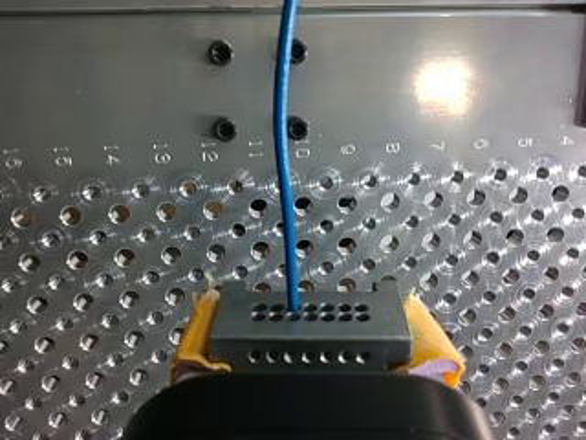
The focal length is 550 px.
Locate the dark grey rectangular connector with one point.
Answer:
[310,325]

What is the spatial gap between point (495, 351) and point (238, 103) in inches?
6.91

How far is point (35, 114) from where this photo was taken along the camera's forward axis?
0.743 feet

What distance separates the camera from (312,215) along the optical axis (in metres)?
0.249

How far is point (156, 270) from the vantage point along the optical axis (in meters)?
0.249

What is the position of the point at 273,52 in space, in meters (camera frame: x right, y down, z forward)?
(-0.008, -0.068, 0.228)

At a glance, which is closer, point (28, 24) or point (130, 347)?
point (28, 24)

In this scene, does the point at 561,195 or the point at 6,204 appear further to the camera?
the point at 561,195

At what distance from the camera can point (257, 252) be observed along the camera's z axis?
257mm

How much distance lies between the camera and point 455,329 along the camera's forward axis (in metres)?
0.272

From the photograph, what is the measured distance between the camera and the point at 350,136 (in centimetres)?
24.0

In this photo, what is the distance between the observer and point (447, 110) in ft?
0.791

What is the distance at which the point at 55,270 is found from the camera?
245 millimetres

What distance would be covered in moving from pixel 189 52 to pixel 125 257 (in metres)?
0.094

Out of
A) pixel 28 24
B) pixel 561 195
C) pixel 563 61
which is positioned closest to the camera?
pixel 28 24

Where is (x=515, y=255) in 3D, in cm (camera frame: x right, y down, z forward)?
(10.7, 1.7, 26.3)

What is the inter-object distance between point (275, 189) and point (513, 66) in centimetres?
11.5

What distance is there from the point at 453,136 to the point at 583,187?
0.227ft
